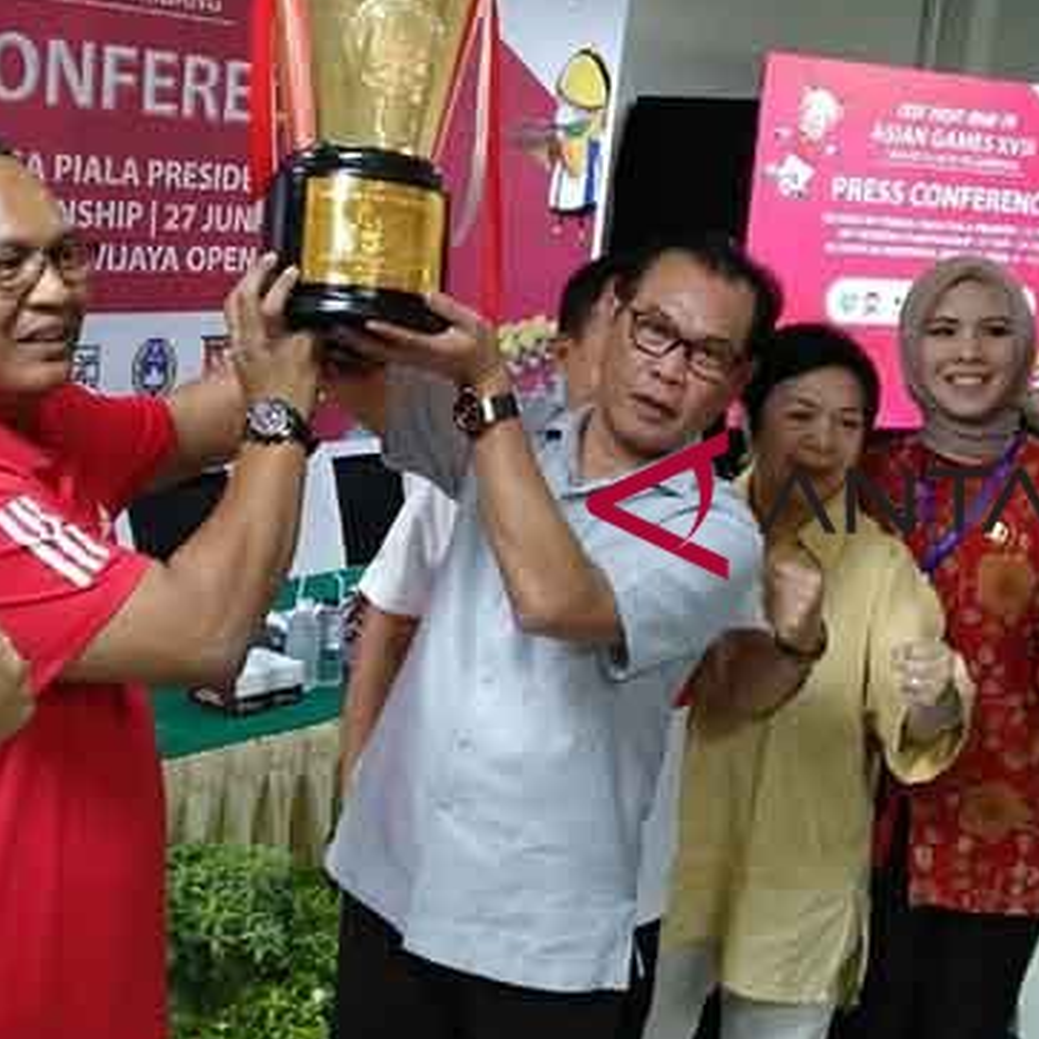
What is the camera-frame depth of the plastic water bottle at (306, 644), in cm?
309.8
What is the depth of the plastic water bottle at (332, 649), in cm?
312.3
